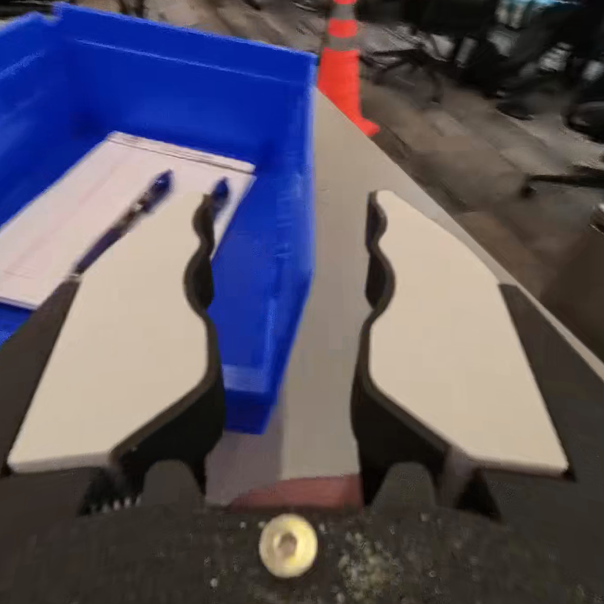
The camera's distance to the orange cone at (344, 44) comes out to 171.0 centimetres.
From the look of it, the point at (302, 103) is 32.4 centimetres from the camera.
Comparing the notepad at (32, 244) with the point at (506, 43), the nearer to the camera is the notepad at (32, 244).
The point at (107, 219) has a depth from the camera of 30.5 centimetres.
